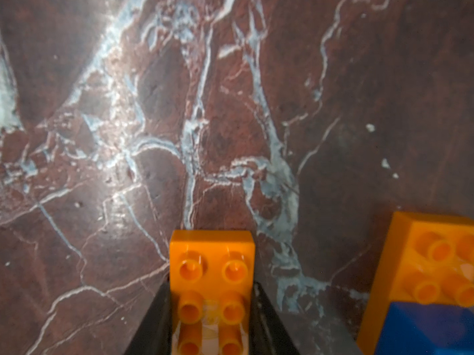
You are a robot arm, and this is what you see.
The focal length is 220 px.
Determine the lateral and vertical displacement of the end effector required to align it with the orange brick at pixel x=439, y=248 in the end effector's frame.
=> Right: 84 millimeters, up: 26 millimeters
